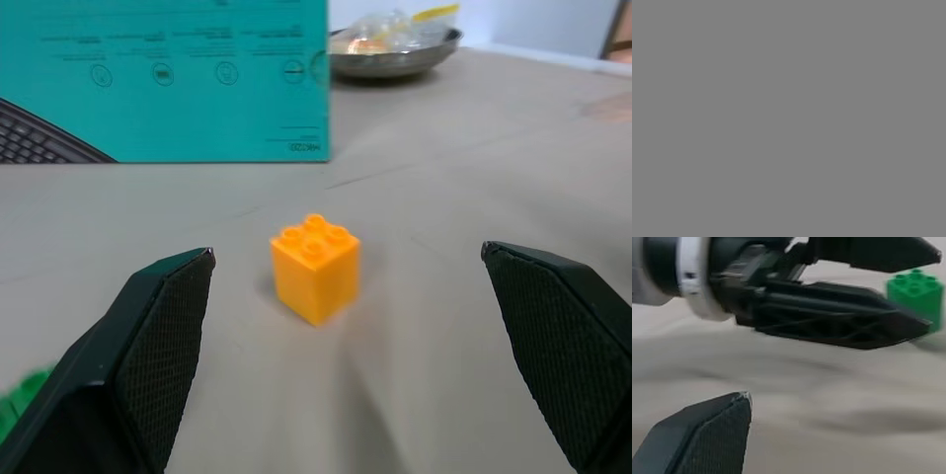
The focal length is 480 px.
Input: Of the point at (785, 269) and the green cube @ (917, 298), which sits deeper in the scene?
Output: green cube @ (917, 298)
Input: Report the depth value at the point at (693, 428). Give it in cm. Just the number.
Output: 7.8
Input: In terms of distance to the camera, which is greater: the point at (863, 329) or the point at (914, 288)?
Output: point at (914, 288)
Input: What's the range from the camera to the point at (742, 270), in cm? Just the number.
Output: 22.9
